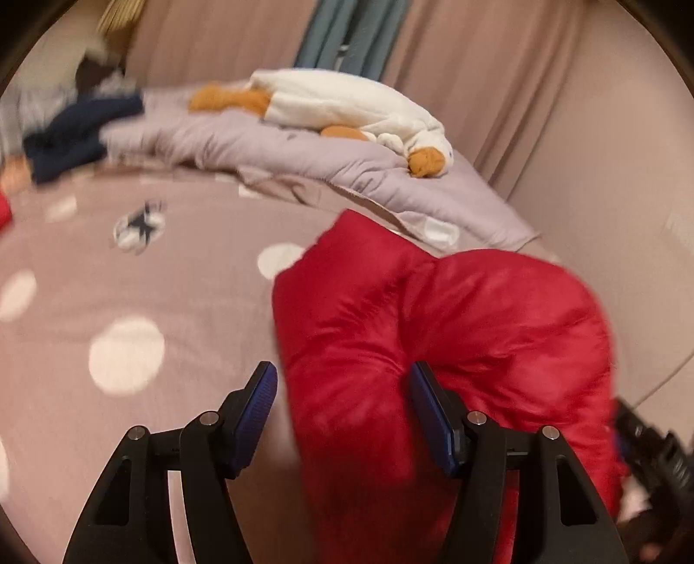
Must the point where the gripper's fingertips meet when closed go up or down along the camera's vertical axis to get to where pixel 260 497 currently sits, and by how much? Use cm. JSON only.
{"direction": "down", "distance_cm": 8.1}

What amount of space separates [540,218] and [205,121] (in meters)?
1.37

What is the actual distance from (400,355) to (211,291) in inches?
6.81

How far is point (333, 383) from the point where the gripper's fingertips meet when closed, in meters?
0.01

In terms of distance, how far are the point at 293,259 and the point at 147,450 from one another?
0.807ft

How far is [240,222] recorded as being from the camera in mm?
303

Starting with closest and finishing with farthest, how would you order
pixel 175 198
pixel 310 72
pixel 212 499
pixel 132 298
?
pixel 212 499, pixel 132 298, pixel 175 198, pixel 310 72

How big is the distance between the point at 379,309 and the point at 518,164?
4.896ft

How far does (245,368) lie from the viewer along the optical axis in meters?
0.18

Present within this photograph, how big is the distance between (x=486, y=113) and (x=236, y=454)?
148.0cm

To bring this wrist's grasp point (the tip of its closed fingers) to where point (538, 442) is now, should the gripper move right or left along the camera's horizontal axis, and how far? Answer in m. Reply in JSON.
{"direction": "right", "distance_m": 0.060}

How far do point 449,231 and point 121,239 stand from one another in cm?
48.8

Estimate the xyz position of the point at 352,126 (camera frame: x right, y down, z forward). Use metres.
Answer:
(0.014, -0.396, 0.525)

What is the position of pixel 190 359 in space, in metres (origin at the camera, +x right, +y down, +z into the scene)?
(-0.112, 0.044, 0.166)

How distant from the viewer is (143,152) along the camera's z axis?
35.8 cm

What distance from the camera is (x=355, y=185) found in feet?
1.32

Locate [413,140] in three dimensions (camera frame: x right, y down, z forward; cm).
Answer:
(17.0, -40.2, 58.5)

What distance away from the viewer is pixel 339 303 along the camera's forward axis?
15.2cm

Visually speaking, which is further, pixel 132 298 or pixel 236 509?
pixel 132 298

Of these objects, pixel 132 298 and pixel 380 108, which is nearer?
pixel 132 298

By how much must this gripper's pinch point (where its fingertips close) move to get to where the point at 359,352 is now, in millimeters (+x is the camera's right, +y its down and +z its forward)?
(7, -7, 6)

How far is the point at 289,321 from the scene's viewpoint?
0.17 meters

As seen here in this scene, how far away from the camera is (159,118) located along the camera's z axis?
425 mm

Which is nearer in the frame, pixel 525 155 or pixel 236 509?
pixel 236 509

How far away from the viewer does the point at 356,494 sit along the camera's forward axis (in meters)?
0.09

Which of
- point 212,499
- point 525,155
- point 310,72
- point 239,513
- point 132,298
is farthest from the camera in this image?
point 525,155

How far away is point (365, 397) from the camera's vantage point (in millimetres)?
119
